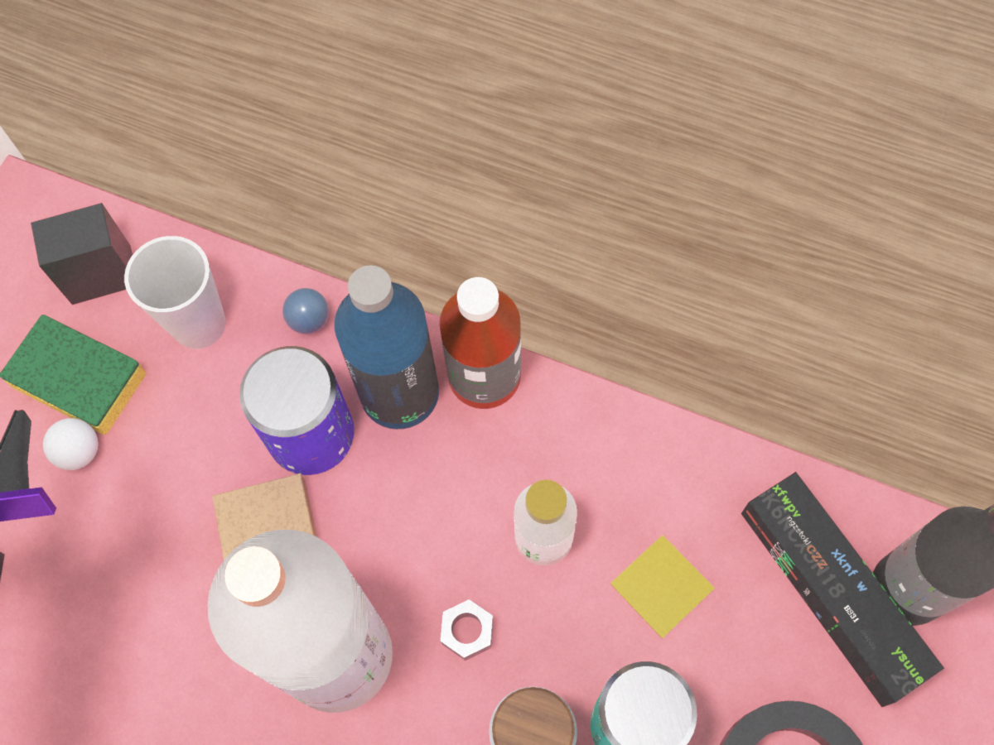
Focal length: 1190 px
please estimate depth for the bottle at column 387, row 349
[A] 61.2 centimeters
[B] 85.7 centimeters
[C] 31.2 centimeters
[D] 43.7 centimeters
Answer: B
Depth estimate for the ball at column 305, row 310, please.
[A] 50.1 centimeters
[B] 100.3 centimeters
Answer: B
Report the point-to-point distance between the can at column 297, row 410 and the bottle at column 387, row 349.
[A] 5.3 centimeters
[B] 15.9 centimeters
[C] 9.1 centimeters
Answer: C
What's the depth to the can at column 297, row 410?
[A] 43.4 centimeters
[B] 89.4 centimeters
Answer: B
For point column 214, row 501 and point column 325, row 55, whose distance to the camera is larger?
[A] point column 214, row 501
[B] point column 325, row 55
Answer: B
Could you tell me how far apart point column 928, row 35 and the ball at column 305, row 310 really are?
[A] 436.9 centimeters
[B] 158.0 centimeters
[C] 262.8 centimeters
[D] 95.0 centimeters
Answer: B
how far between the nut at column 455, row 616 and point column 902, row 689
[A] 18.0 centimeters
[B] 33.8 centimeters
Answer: B
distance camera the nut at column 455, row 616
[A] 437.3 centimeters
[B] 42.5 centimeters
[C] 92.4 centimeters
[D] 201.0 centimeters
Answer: C
